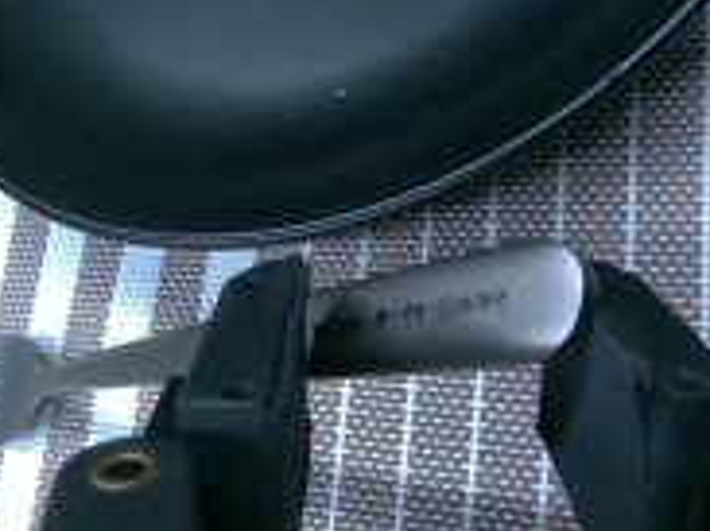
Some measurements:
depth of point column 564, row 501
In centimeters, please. 14.4 centimeters
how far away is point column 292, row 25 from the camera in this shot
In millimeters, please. 181 millimeters
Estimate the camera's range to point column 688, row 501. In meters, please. 0.073 meters
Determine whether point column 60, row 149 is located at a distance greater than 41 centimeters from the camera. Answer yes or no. no
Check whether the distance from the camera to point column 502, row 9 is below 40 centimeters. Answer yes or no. yes
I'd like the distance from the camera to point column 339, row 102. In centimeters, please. 17.0 centimeters
